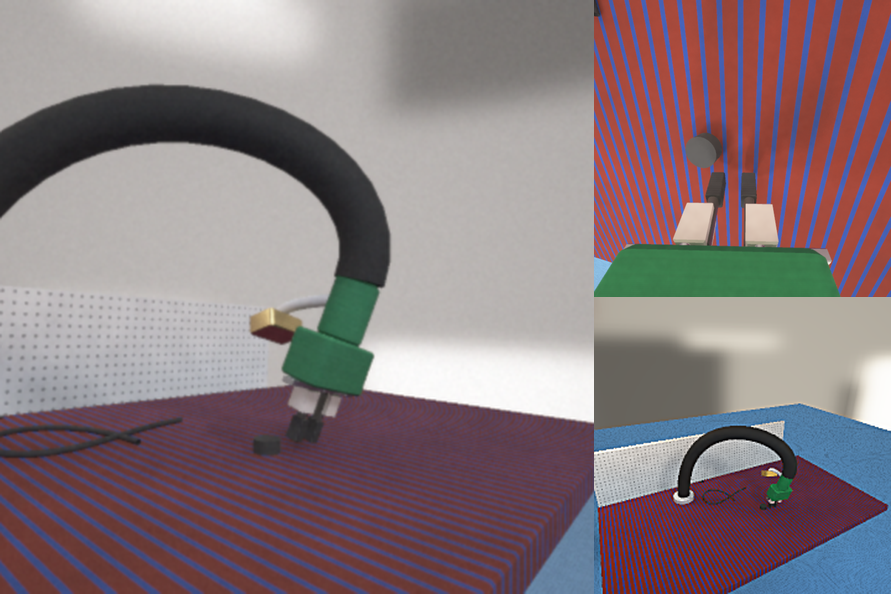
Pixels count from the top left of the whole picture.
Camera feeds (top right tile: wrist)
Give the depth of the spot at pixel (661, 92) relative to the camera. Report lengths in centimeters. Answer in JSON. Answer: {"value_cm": 12.4}
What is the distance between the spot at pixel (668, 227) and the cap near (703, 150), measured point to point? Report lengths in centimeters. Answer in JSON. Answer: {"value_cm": 14.3}
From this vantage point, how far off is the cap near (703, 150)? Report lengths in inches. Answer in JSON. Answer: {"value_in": 4.7}
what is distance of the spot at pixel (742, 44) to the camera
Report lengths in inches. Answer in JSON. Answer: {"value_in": 3.9}
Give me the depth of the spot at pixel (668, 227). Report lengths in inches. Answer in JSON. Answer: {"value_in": 7.5}
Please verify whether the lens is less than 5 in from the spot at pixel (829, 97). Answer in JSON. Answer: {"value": true}
